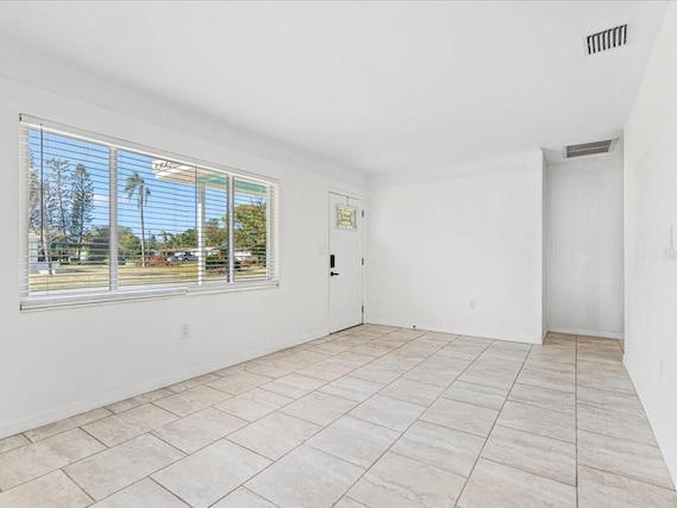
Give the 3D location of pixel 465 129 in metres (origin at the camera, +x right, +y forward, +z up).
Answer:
(1.42, 3.89, 1.39)

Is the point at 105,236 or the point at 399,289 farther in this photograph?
the point at 399,289

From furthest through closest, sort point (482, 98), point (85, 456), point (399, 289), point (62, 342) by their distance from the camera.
1. point (399, 289)
2. point (482, 98)
3. point (62, 342)
4. point (85, 456)

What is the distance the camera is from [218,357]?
370cm

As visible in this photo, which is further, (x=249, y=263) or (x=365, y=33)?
(x=249, y=263)

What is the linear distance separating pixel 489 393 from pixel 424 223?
312cm

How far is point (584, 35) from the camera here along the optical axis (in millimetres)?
2208

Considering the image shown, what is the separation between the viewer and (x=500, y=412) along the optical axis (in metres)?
2.68

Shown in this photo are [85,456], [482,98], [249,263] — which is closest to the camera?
[85,456]

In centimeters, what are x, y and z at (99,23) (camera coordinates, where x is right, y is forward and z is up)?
(-145, 215, 140)

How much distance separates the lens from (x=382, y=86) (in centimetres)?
290

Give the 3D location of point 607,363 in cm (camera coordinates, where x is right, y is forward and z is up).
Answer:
(295, 382, -120)

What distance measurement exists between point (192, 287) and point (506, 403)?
9.99 feet

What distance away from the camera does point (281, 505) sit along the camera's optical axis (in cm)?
170

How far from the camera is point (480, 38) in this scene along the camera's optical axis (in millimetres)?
2247

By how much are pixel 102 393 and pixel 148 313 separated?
0.68 meters

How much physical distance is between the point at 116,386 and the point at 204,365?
2.68 feet

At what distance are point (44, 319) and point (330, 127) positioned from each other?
304 cm

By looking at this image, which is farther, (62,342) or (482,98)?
(482,98)

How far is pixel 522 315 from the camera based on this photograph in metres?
4.82

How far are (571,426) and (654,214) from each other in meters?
1.56

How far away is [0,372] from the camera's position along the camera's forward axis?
2.31 meters

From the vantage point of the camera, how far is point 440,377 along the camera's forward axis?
3.45 metres
